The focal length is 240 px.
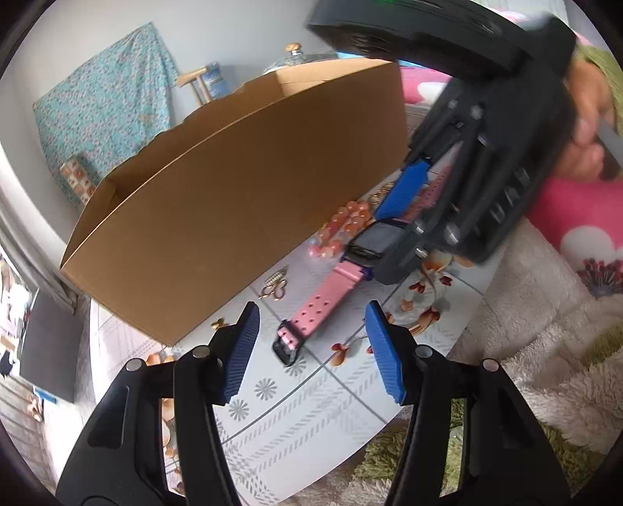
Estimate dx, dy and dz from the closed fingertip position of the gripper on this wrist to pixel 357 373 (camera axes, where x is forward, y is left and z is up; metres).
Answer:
(-0.013, -0.025, -0.035)

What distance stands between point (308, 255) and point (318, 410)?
11.2cm

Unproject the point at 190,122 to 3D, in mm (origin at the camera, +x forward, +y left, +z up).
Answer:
(274, 175, 179)

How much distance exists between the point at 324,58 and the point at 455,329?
3.270 ft

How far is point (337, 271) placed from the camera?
147 mm

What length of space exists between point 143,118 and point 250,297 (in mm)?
2138

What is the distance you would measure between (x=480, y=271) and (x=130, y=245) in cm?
22.3

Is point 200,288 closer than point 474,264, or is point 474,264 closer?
point 474,264

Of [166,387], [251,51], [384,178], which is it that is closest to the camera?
[166,387]

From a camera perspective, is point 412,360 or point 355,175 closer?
point 412,360

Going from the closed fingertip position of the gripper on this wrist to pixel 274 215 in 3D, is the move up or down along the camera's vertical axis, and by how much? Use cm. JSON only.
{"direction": "up", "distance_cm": 5.8}

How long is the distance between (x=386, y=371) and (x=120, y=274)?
156 millimetres

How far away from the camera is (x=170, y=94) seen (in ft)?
4.724

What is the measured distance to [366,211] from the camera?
19.5 cm

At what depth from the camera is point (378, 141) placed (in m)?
0.194

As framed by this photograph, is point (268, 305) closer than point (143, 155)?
Yes

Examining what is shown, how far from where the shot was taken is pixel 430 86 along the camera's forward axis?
0.301 metres

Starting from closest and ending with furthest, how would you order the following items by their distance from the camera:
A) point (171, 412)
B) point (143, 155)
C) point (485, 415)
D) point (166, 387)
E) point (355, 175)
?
1. point (485, 415)
2. point (166, 387)
3. point (171, 412)
4. point (355, 175)
5. point (143, 155)

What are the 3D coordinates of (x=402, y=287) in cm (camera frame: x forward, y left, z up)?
(14.4, -5.7, -2.6)

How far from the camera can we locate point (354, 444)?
0.092 meters

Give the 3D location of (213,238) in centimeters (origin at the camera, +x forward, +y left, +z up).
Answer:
(14.8, 6.6, 0.6)

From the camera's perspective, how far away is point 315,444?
3.77 inches

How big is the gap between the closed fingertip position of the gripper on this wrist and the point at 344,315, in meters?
0.025

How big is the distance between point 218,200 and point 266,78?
284 mm

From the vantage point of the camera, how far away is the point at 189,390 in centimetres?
5.5

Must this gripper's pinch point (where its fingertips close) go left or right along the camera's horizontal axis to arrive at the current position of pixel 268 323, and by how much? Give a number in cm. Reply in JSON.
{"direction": "left", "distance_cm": 3.0}

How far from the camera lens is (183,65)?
53.17 inches
